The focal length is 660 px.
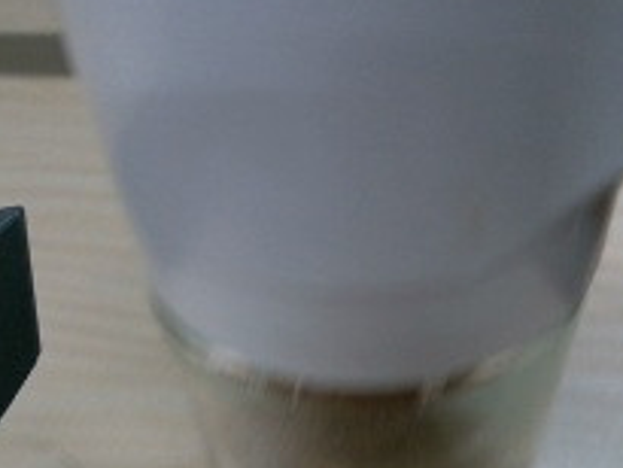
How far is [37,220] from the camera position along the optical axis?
18.6 centimetres

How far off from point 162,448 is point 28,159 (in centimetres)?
12.0

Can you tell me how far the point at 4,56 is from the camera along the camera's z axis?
269 millimetres

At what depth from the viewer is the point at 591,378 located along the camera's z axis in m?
0.135

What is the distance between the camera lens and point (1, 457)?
131 mm

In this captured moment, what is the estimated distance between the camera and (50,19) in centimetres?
29.6

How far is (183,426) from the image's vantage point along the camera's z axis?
13.3cm

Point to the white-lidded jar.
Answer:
(408, 196)

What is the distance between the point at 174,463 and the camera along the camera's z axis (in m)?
0.128

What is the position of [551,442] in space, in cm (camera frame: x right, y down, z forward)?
(4.4, 3.8, 12.6)

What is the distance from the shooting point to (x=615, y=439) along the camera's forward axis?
12.5cm

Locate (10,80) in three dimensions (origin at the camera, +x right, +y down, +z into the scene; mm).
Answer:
(-118, -60, 251)

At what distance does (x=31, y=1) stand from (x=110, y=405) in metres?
0.253

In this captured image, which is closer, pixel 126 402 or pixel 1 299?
pixel 1 299

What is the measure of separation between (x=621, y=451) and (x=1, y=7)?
1.046 ft

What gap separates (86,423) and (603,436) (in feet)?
0.327
